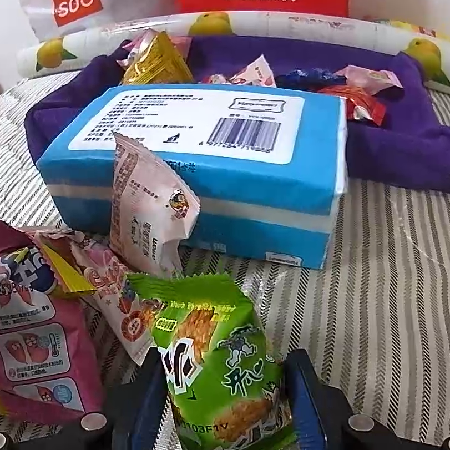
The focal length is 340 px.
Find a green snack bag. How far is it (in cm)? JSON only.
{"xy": [231, 412], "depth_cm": 9.2}
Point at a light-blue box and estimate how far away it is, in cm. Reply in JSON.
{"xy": [259, 154], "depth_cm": 13.7}
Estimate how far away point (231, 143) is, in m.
0.143
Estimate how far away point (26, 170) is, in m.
0.256
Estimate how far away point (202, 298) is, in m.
0.099
